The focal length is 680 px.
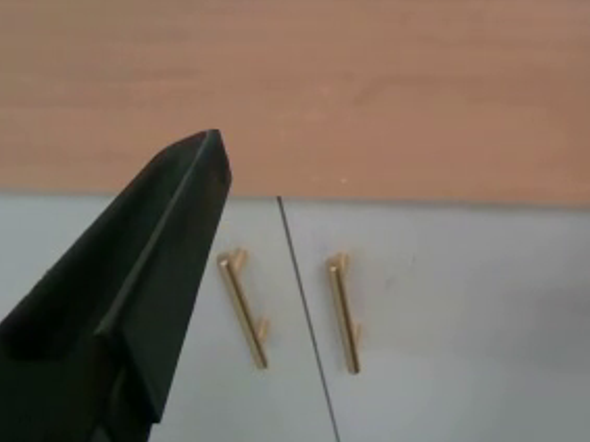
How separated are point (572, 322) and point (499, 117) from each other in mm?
199

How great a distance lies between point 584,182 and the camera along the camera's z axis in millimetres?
419

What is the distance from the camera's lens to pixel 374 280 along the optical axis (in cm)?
55.0

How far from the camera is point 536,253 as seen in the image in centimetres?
48.7

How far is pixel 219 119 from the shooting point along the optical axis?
518 mm

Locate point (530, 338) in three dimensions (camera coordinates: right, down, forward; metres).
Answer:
(0.206, 0.105, 0.579)

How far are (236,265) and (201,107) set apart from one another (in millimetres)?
124

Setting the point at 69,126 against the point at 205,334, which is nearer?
the point at 69,126

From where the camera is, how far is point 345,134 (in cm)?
48.4

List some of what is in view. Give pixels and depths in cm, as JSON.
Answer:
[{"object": "cabinet doors", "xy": [495, 340], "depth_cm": 59.1}]

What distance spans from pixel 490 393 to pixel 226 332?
266mm

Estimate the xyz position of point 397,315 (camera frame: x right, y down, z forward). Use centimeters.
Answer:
(8.8, 8.2, 58.7)

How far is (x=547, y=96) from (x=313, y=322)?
0.281 m

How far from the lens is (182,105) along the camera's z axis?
0.539m

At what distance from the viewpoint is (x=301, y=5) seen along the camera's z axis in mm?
629

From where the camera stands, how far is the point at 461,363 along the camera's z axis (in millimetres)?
633

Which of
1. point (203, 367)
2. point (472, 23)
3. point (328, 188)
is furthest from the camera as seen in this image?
point (203, 367)

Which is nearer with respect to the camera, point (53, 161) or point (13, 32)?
point (53, 161)
